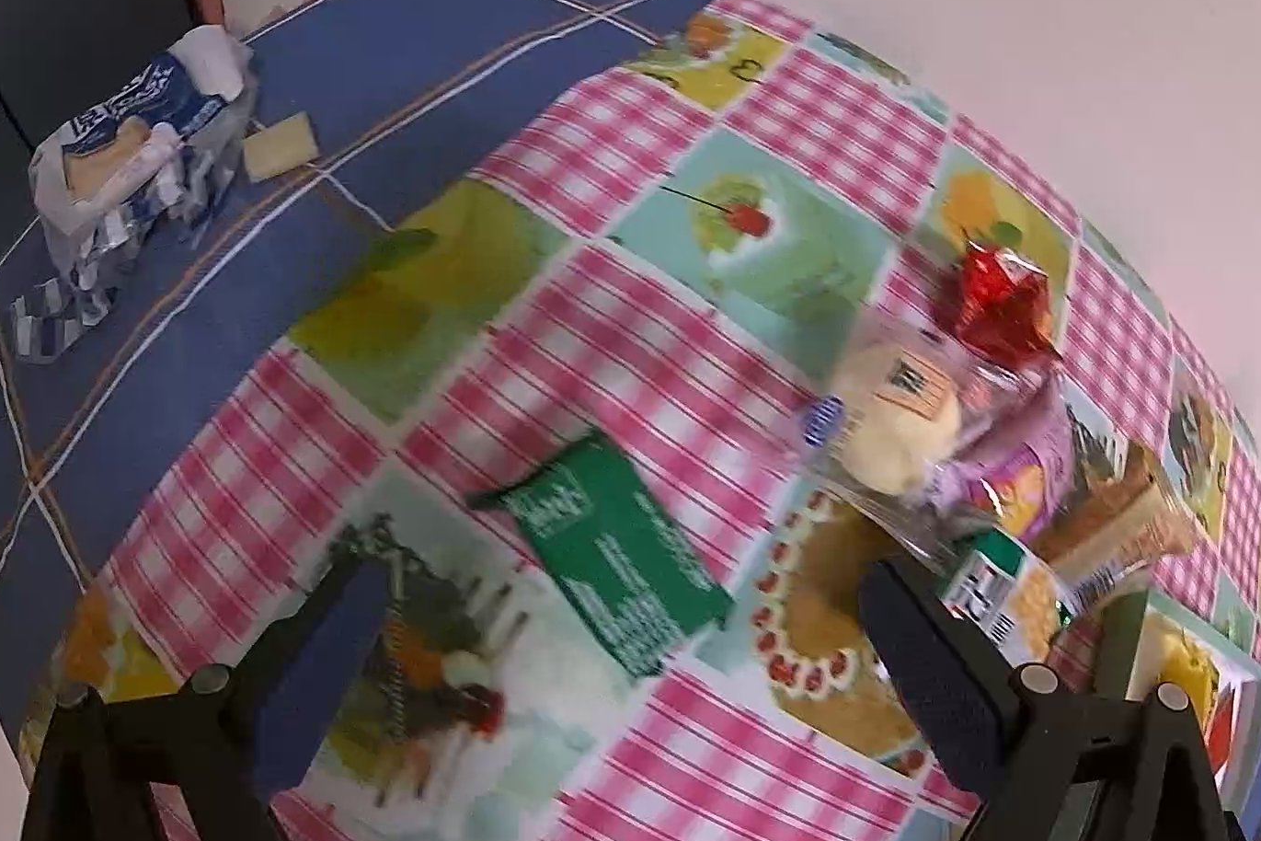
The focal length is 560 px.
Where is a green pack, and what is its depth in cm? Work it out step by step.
Location: (593, 527)
Edge pixels: (537, 468), (691, 634)
Apparent span = √((691 − 537)² + (634 − 468)²) = 226 px
Actual span ≈ 7.1 cm
Distance from the camera = focal length × actual span ÷ apparent span = 560 × 7.1 ÷ 226 = 17.6 cm
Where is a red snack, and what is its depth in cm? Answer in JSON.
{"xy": [997, 311], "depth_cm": 22.5}
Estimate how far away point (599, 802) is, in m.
0.156
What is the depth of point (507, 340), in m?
0.220
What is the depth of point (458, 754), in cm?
15.7
